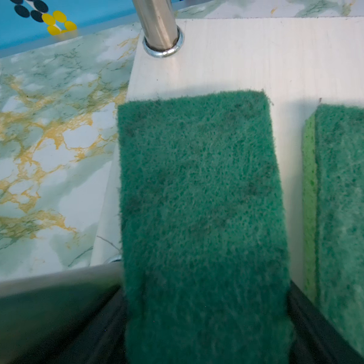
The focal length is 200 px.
> Estimate the left/right move needed to align the gripper with the end green sponge near x=200, y=205.
Left 0.2 centimetres
> Could you tell me the side and height adjustment to line the gripper up with the corner post near x=159, y=25?
Left 3.1 centimetres and up 10.7 centimetres
> How much does the wrist need to advance for the fingertips to be even with the end green sponge near x=200, y=205?
Roughly 1.0 centimetres
> Looking through the wrist camera, do I go up or down to face the end green sponge near x=200, y=205 head-on?
Up
